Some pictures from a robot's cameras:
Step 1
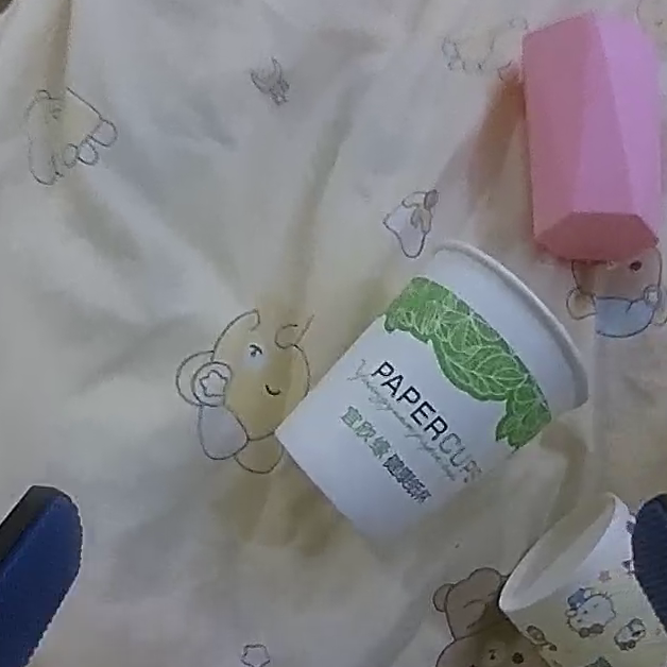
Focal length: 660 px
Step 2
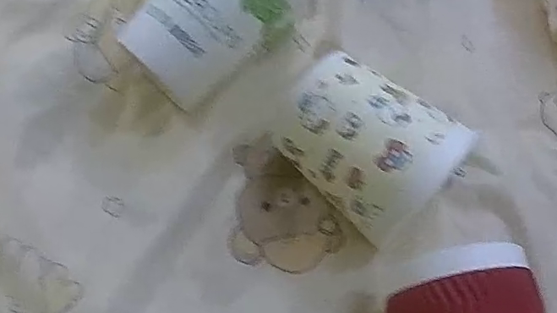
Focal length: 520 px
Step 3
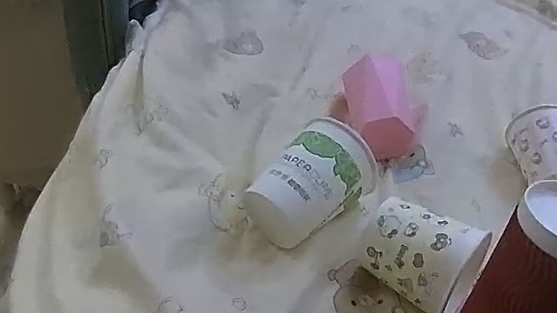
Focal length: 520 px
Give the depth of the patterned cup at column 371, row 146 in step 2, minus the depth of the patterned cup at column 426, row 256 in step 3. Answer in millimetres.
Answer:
-112 millimetres.
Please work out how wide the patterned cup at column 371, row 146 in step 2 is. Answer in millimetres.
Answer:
Approximately 72 millimetres.
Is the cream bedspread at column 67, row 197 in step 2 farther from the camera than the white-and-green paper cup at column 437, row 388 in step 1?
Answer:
Yes.
